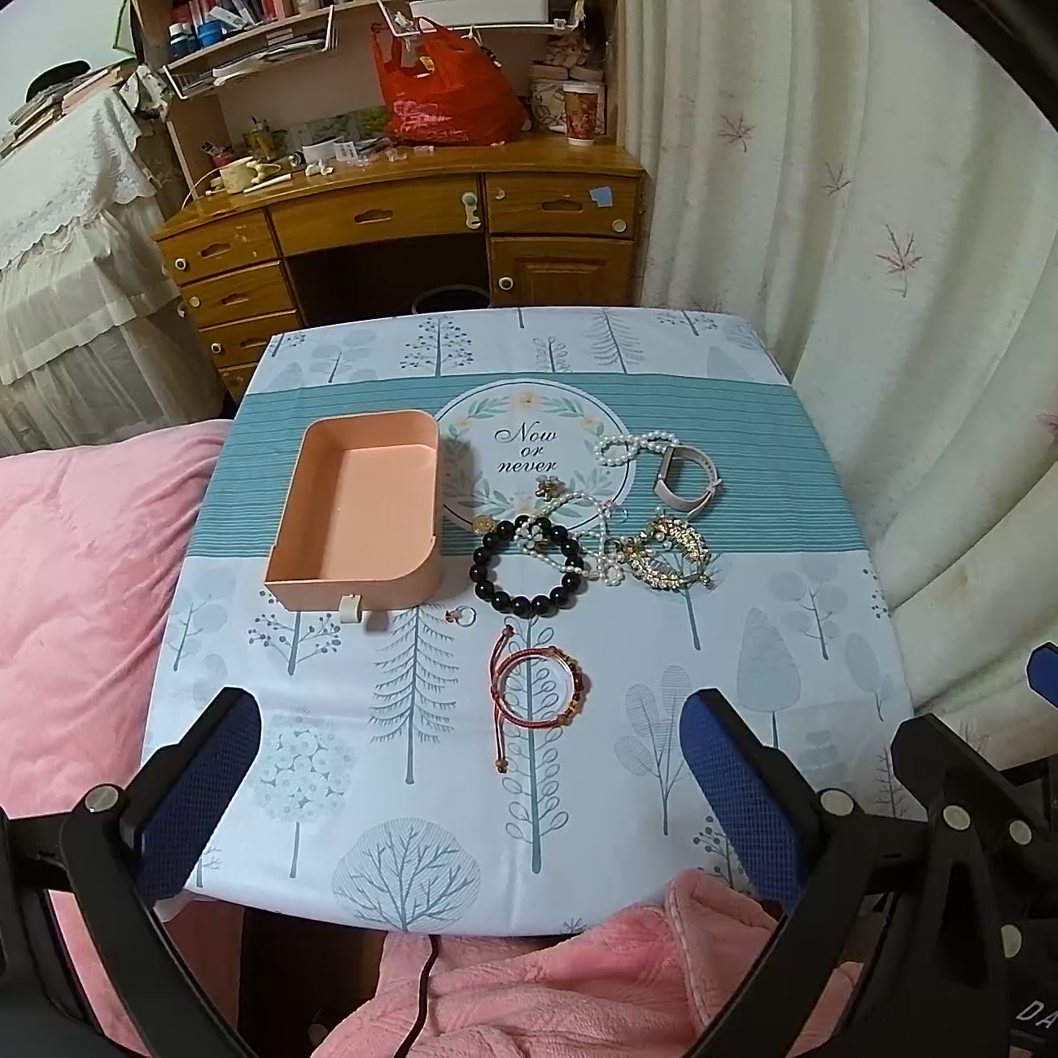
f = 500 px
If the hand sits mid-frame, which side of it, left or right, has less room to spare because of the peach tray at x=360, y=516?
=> left
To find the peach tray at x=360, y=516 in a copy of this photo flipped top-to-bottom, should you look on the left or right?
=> left
